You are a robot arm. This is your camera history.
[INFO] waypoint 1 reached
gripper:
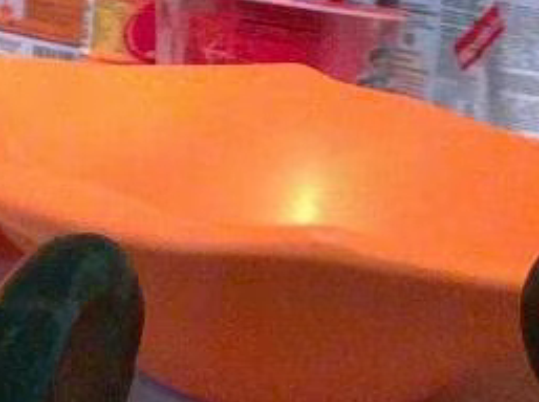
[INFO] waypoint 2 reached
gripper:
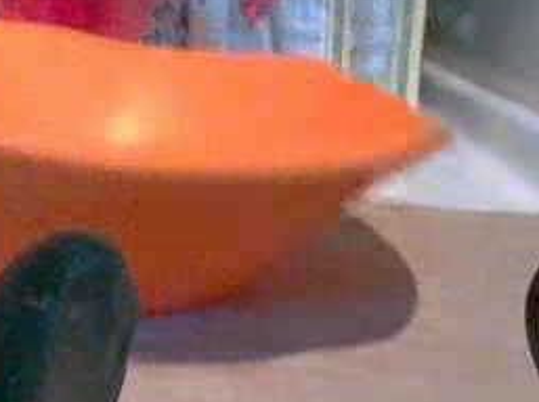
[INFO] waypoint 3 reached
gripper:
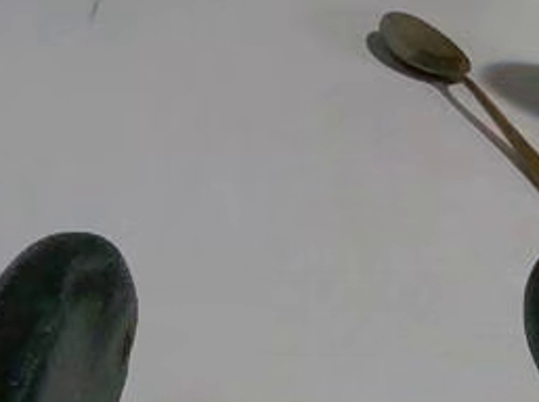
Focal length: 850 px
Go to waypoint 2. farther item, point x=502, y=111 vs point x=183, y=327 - point x=502, y=111
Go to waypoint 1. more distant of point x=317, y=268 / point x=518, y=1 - point x=518, y=1
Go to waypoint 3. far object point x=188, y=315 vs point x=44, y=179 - point x=44, y=179
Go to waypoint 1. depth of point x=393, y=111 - 28.9 centimetres
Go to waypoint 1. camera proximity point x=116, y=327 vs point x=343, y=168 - point x=116, y=327
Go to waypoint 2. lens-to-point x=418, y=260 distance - 29.5 centimetres
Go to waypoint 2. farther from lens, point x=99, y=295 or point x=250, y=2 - point x=250, y=2
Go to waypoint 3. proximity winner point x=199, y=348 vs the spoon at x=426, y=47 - point x=199, y=348
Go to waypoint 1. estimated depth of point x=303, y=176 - 27.8 centimetres
